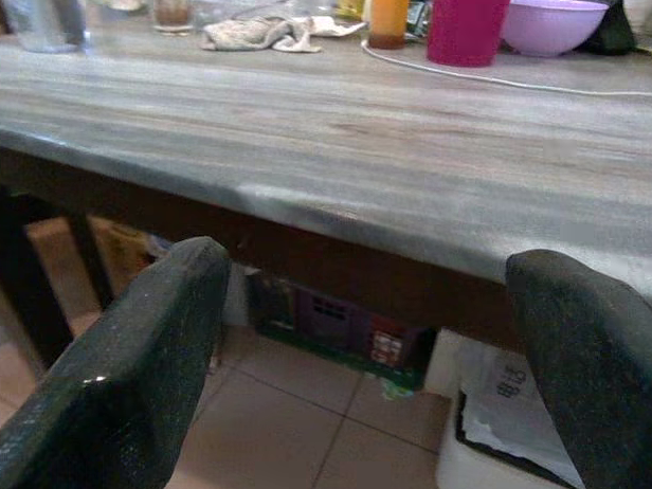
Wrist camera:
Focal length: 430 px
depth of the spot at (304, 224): 9.6 in
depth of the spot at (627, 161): 12.4 in
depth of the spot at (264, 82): 17.5 in
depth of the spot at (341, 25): 27.0 in
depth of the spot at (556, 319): 3.3 in
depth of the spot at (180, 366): 2.8 in
